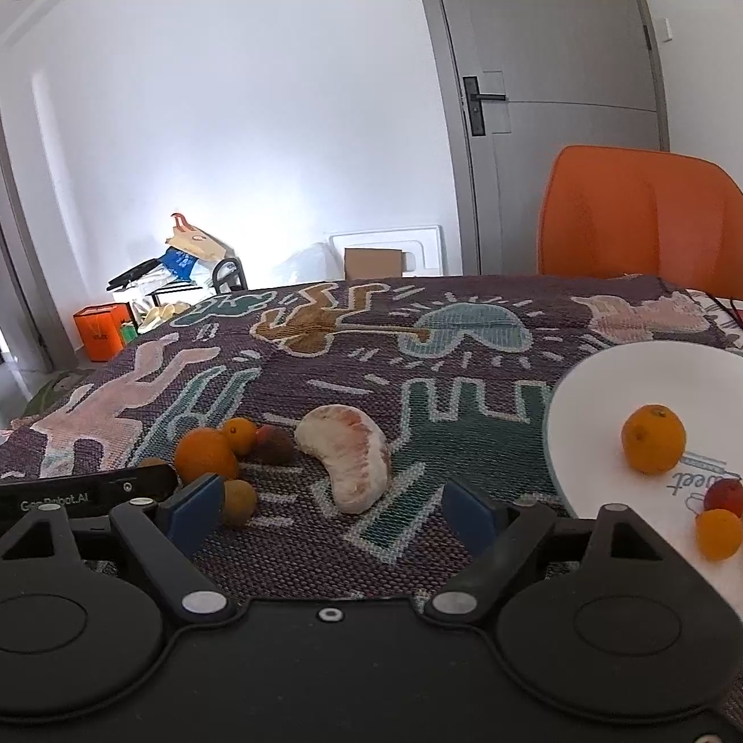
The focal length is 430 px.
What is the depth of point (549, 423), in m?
0.19
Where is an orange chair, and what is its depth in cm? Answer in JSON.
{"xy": [656, 217], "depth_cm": 54.1}
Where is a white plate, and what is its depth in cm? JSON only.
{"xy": [604, 400], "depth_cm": 21.0}
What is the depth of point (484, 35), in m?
1.10
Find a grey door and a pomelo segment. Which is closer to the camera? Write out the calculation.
Grey door: at (547, 114), depth ~ 118.6 cm
Pomelo segment: at (353, 458), depth ~ 23.3 cm
Compare the depths: 23.3 < 118.6
Closer to the camera: pomelo segment
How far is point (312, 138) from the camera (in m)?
1.53
